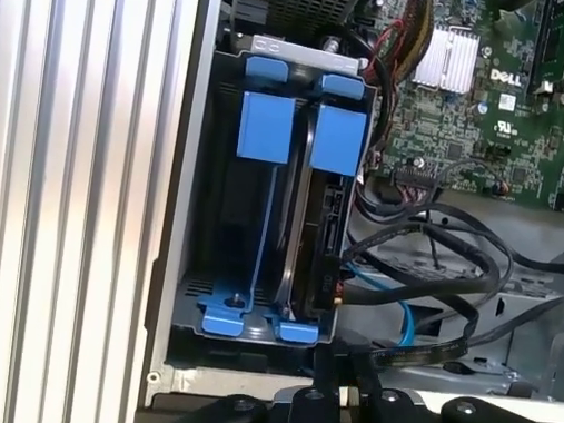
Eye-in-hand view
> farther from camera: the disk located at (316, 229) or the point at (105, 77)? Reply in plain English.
Between the point at (105, 77) and the disk located at (316, 229), the one that lies farther from the camera is the point at (105, 77).
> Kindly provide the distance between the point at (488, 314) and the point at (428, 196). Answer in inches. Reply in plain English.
The vector from the point at (488, 314) to the point at (428, 196) has a length of 4.1 in.
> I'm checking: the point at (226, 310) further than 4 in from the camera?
Yes.
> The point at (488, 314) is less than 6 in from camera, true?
No.
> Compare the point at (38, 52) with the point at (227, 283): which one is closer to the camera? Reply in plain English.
Of the point at (38, 52) and the point at (227, 283), the lower depth value goes to the point at (227, 283).
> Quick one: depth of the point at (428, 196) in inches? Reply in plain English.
Measured from the camera, the point at (428, 196) is 12.9 in away.
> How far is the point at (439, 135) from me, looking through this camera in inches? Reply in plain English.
From the viewpoint of this photo, the point at (439, 135) is 13.0 in away.
